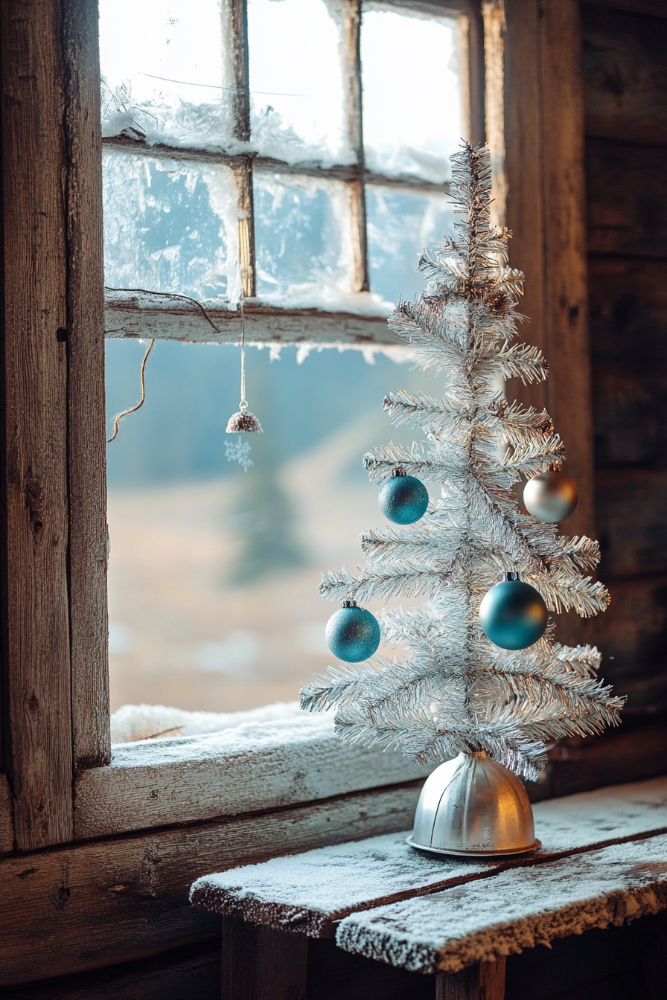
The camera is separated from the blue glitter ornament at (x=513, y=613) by 124.2 cm.
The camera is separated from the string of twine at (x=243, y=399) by 144.5 cm.
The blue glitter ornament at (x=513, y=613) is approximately 6.4 cm in width.
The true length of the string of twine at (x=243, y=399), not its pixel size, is 11.5 cm.
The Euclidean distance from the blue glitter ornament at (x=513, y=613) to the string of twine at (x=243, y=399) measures 36.4 cm.
